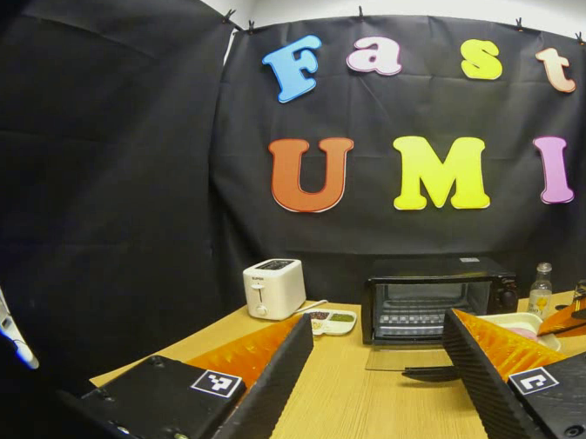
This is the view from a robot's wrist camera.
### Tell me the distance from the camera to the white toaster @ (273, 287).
Approximately 70.5 cm.

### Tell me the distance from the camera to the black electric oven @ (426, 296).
The black electric oven @ (426, 296) sits about 68.0 cm away.

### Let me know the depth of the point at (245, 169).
Its depth is about 101.8 cm.

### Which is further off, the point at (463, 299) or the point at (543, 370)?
The point at (463, 299) is further.

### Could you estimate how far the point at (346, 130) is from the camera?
95.2 cm or so.

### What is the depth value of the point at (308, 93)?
The depth is 99.7 cm.

